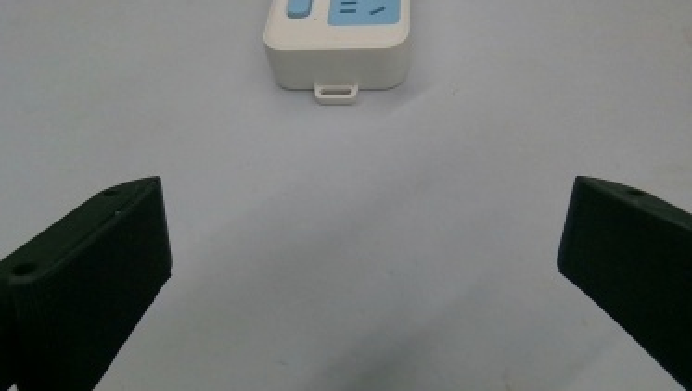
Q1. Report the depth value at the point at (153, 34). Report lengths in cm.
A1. About 24.7 centimetres.

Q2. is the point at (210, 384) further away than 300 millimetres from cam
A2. No.

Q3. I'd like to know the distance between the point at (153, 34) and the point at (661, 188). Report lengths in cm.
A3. About 28.1 centimetres.

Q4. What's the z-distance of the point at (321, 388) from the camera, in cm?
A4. About 14.2 centimetres.

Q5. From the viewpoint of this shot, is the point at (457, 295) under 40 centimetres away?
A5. Yes.

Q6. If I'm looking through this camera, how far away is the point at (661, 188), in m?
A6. About 0.167 metres.

